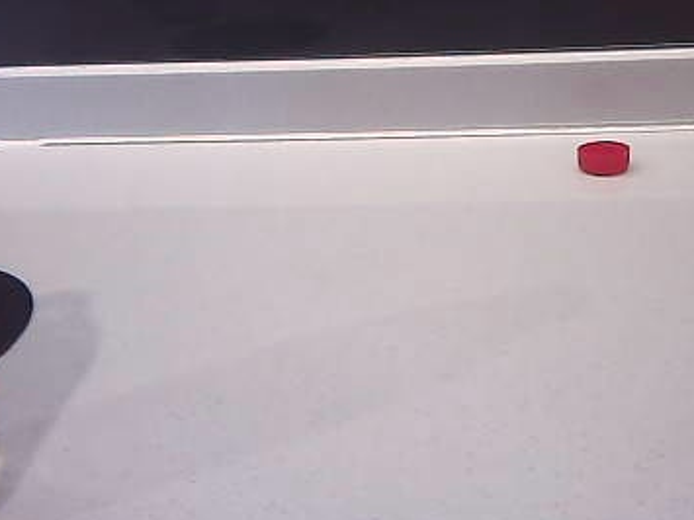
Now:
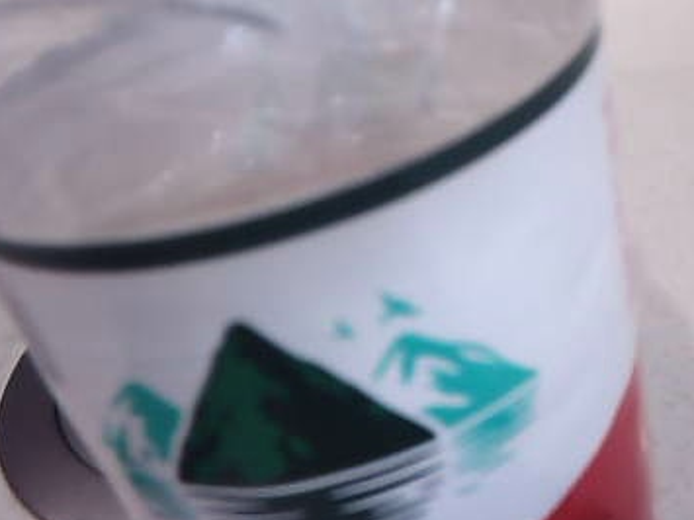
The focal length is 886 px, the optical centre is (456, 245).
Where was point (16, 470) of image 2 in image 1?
out of view
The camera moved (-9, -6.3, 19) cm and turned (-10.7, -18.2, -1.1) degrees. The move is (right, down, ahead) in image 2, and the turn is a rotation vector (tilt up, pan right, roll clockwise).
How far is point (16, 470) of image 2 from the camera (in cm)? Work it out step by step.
In image 1: out of view, so can't triangulate
Depth by eye ≈ 23.7 cm
